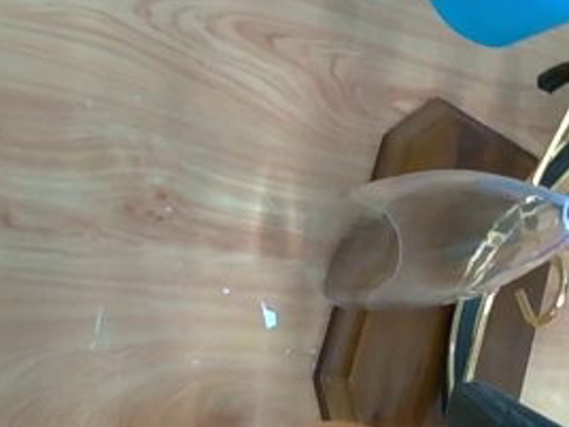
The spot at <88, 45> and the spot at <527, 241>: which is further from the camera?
the spot at <88, 45>
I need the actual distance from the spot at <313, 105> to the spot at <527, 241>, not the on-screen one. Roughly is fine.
roughly 20cm
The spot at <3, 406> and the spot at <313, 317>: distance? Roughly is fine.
roughly 17cm
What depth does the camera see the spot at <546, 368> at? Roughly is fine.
roughly 53cm
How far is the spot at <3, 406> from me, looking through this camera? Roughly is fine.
roughly 36cm
